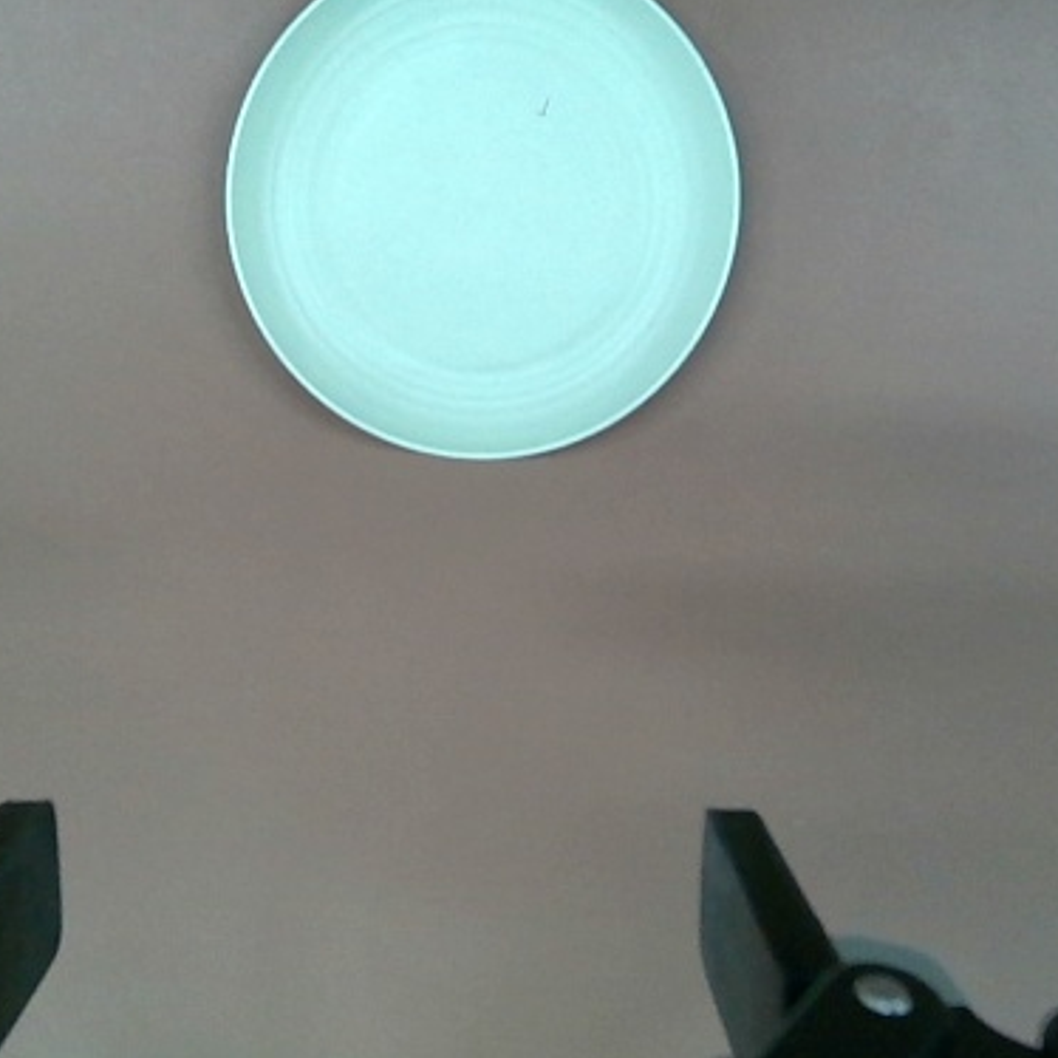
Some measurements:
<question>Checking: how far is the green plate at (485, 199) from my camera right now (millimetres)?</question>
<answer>499mm</answer>
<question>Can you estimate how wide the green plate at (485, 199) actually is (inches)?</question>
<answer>8.9in</answer>
